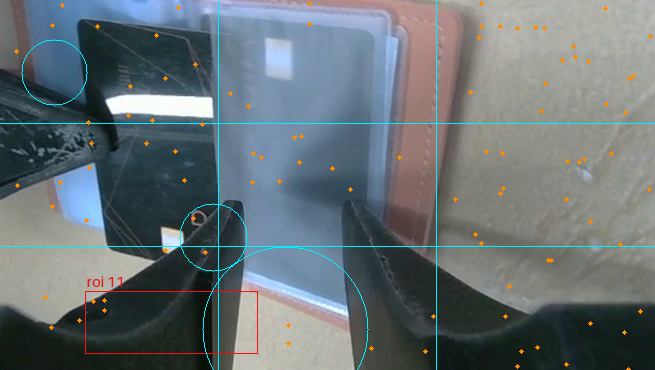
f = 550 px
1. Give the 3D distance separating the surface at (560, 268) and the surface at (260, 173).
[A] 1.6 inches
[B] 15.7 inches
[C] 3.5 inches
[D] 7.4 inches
C
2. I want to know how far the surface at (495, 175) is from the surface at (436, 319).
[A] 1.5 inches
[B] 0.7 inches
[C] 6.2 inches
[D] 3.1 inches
D
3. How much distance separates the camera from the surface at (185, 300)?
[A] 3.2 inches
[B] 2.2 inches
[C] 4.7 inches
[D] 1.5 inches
A
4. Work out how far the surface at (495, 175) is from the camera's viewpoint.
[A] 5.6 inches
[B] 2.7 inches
A
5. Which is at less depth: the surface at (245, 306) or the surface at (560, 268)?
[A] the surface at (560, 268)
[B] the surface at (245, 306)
A
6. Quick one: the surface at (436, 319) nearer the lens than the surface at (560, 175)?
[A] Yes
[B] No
A
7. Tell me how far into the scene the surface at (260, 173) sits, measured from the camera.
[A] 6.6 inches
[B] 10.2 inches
A
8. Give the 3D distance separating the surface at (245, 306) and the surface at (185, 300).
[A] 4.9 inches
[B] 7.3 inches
A
